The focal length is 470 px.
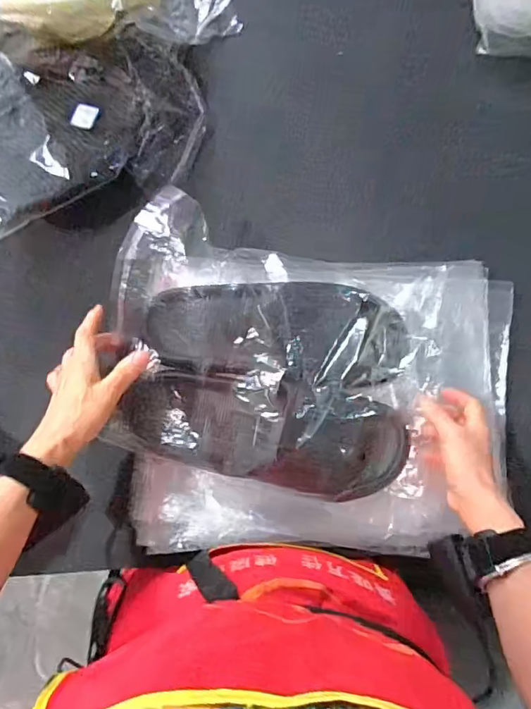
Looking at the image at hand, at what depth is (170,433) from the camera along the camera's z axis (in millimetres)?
484

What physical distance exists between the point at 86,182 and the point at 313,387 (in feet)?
1.060

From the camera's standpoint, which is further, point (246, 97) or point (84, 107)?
point (246, 97)

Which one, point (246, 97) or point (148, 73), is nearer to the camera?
point (148, 73)

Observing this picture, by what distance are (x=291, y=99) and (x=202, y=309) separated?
35.8cm

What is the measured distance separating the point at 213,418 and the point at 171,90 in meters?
0.377

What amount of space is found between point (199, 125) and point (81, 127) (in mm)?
137

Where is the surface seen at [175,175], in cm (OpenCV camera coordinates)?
(-10.7, -21.1, 56.0)

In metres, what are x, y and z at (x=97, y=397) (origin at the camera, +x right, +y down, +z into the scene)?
(-0.146, 0.038, 0.413)

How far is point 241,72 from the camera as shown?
602mm

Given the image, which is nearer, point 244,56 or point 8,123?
point 8,123

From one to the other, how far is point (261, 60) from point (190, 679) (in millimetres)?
658

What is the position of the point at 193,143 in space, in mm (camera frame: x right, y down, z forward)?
(-86, -252, 567)

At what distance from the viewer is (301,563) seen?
413 millimetres

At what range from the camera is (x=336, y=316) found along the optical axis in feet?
1.604

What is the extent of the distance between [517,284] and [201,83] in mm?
514

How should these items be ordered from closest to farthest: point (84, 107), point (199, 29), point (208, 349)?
point (208, 349) → point (84, 107) → point (199, 29)

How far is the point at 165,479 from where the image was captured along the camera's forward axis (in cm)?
49.9

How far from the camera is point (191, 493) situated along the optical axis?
49.9cm

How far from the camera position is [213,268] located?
45.9 cm

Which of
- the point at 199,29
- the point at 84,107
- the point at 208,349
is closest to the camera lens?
the point at 208,349

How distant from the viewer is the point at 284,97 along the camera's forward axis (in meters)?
0.619

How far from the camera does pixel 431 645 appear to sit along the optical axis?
15.58 inches
